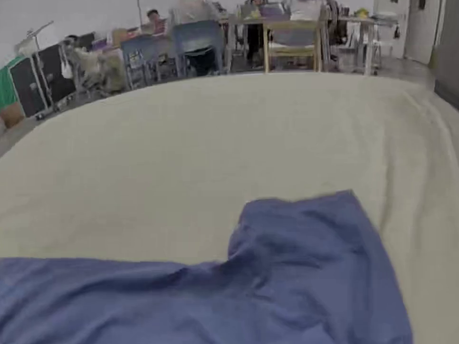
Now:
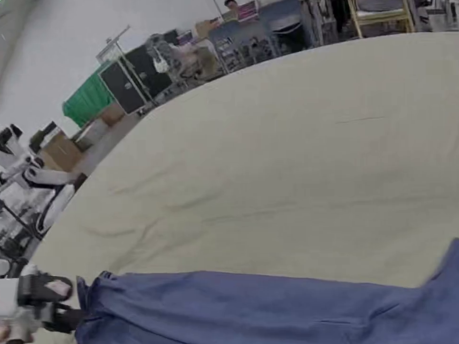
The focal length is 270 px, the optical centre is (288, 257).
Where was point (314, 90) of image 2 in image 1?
[188, 126]
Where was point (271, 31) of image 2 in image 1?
[181, 51]
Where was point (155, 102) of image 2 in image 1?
[56, 108]
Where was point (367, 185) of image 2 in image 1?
[206, 250]
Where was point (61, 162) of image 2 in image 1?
out of view
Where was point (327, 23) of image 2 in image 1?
[239, 49]
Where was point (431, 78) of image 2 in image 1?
[311, 122]
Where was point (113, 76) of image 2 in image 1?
[21, 73]
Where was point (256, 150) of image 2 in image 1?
[110, 194]
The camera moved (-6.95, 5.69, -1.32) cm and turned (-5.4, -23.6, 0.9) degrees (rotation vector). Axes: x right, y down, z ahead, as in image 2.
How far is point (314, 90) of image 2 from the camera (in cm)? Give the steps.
Match in image 1: (188, 126)
Lens distortion: too large to triangulate
Depth: about 60.3 cm
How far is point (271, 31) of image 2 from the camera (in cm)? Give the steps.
Match in image 1: (181, 51)
Lens distortion: too large to triangulate
Depth: about 216.7 cm
